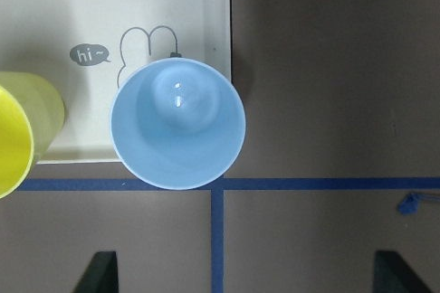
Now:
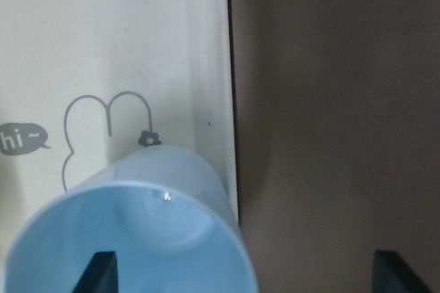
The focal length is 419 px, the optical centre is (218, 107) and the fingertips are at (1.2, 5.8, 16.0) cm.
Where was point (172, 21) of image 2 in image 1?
out of view
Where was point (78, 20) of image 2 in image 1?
out of view
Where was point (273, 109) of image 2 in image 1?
[257, 42]
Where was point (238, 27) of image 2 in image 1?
out of view
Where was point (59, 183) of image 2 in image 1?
[114, 84]
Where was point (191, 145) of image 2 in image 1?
[202, 63]
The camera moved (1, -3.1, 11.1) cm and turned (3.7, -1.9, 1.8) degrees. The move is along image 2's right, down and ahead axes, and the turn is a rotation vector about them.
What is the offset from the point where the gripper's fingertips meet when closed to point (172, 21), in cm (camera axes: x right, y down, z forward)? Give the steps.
In image 1: out of view, so can't triangulate
Depth ≈ 19.0 cm
Right of the camera = (x - centre x) × depth / focal length = (172 - 218) × 19.0 / 419 = -2.1 cm
Down from the camera = (y - centre y) × depth / focal length = (21 - 107) × 19.0 / 419 = -3.9 cm
From the fingertips = (right, down, depth) - fingertips = (-2.1, -3.9, 19.0) - (1.2, 5.8, 16.0) = (-3.3, -9.7, 3.0) cm
Would the fingertips close on that exact spot? no
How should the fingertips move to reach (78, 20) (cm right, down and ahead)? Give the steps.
In image 1: out of view, so can't triangulate
Depth ≈ 19.0 cm
Right of the camera = (x - centre x) × depth / focal length = (78 - 218) × 19.0 / 419 = -6.3 cm
Down from the camera = (y - centre y) × depth / focal length = (20 - 107) × 19.0 / 419 = -3.9 cm
From the fingertips = (right, down, depth) - fingertips = (-6.3, -3.9, 19.0) - (1.2, 5.8, 16.0) = (-7.5, -9.7, 3.0) cm
Would the fingertips close on that exact spot? no
